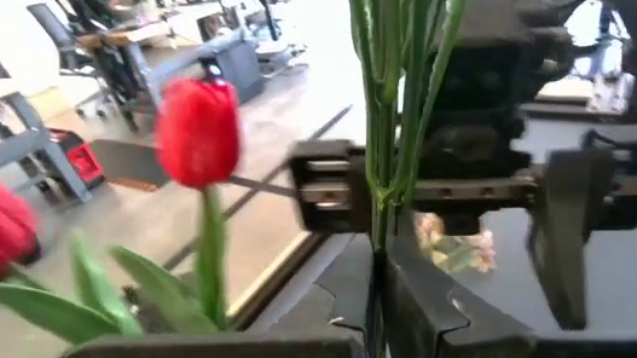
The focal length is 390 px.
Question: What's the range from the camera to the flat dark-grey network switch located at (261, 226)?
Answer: I'd need a view that shows the flat dark-grey network switch, and this one doesn't.

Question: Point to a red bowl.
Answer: I can't see the red bowl here.

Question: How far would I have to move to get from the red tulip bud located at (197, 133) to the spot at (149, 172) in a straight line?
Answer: 9.6 feet

